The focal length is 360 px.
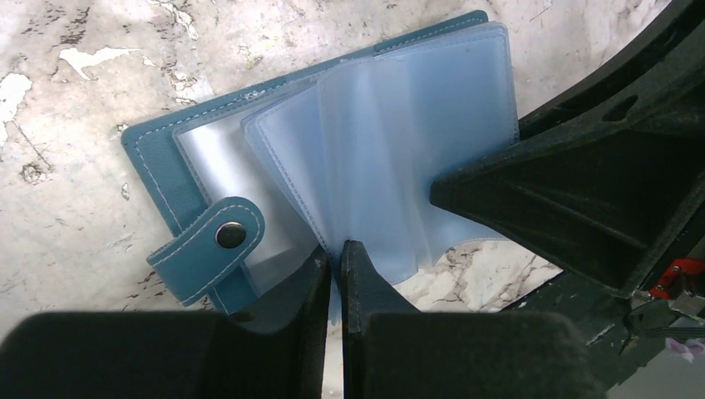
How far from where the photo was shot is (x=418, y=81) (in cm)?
15.2

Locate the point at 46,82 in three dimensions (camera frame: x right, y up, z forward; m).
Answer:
(-0.095, 0.037, 0.109)

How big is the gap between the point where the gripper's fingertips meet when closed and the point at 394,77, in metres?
0.075

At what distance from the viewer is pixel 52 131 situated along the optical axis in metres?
0.112

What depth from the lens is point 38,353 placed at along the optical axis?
0.031 meters

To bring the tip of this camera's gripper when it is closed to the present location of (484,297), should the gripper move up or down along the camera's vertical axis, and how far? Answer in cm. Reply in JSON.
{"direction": "down", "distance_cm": 3.6}

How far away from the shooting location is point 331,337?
104 millimetres

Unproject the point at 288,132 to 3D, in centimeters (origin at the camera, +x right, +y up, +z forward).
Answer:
(-2.6, 2.7, 13.7)

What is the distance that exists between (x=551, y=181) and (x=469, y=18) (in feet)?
0.298

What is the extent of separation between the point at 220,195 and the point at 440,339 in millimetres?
116

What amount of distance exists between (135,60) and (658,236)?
0.173 m

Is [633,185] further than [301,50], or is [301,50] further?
[301,50]

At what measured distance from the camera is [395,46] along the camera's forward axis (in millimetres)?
155

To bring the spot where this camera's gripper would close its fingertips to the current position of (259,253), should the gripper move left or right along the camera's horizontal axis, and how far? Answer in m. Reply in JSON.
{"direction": "left", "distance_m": 0.031}

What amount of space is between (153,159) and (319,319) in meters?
0.083

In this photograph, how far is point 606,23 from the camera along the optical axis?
212 mm

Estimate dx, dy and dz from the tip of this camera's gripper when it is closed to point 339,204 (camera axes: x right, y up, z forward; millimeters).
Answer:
(0, 18, 2)

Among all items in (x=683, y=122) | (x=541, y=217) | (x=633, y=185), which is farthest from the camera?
(x=541, y=217)

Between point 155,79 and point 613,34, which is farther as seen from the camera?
point 613,34

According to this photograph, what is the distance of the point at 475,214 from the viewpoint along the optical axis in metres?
0.152

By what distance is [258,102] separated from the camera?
134mm

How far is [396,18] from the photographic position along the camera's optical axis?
6.09 inches

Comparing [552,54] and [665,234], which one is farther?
[552,54]

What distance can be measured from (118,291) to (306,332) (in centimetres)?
10.0

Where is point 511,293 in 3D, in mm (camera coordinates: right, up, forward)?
(95, -54, 218)

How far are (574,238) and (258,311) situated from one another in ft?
0.382

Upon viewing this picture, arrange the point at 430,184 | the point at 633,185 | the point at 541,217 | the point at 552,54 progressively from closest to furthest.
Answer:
the point at 633,185 < the point at 541,217 < the point at 430,184 < the point at 552,54
